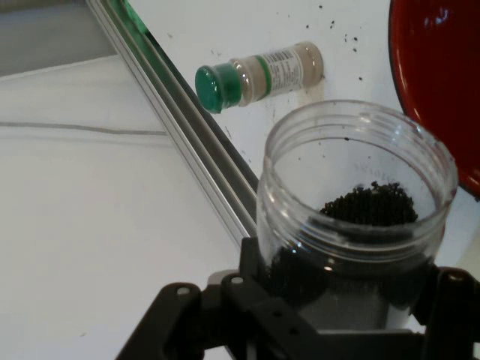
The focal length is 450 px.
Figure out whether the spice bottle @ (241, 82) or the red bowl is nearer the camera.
the red bowl
